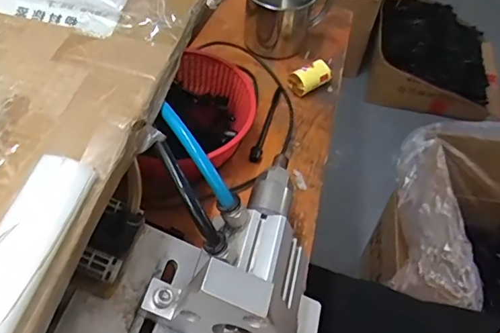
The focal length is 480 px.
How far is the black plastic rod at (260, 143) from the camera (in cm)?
46.1
